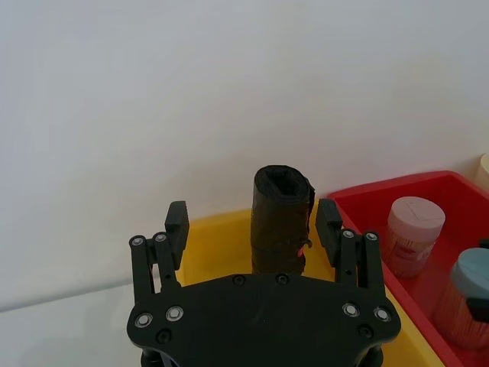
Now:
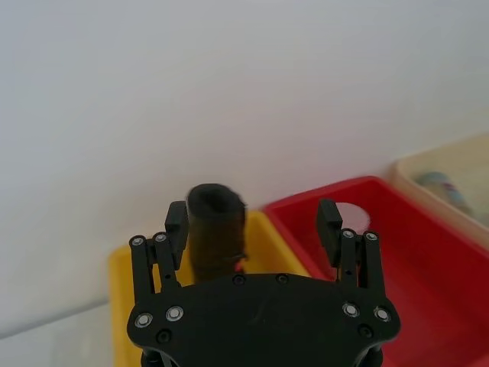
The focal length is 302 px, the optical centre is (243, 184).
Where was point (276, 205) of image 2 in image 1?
[341, 194]
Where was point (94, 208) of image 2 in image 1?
[163, 183]
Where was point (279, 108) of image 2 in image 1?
[352, 91]
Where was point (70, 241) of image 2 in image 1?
[140, 214]
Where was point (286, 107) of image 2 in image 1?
[361, 90]
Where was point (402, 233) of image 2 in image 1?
[483, 236]
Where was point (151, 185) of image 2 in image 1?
[217, 165]
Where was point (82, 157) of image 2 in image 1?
[156, 133]
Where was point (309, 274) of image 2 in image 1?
hidden
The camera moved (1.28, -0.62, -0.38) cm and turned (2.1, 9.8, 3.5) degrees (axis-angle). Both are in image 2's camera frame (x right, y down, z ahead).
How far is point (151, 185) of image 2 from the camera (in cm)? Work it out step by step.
Match in image 1: (217, 165)
Lens distortion: small
With the camera's turn undone = (217, 165) rotated by (-2.1, -9.8, -3.5) degrees = (163, 179)
Parallax in x = 163 − 151 = 12 px
Pixels from centre = 163 − 243 = -80 px
Depth = (focal length × move right − pixels from centre × move ahead) / parallax = (302 × 1.28 − (-80) × (-0.38)) / 12 = (386.56 − 30.4) / 12 = 356.16 / 12 = 29.7 cm
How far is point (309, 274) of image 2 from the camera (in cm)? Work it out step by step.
Match in image 1: hidden, so can't triangulate
Estimated depth ≈ 29.4 cm
